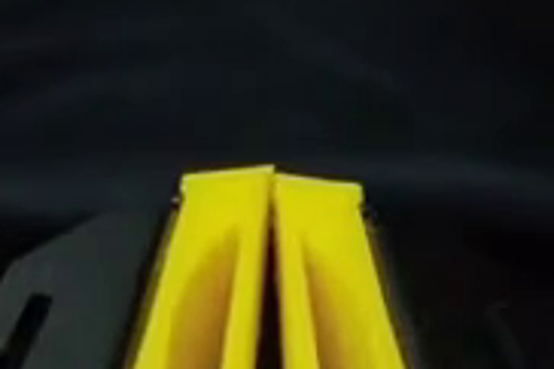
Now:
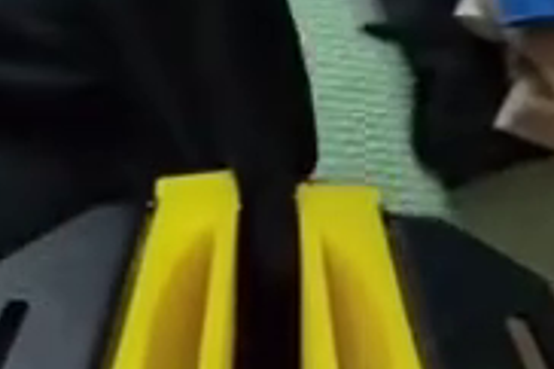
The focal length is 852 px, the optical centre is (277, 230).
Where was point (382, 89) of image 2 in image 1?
out of view
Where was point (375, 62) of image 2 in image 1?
out of view
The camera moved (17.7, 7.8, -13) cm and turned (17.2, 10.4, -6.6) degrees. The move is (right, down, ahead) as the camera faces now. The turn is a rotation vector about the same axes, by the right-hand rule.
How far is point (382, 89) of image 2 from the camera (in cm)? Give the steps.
Same point in image 1: out of view, so can't triangulate
Estimated depth ~ 49.8 cm
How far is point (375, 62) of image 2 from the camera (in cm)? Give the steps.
Same point in image 1: out of view, so can't triangulate
Estimated depth ~ 50.4 cm
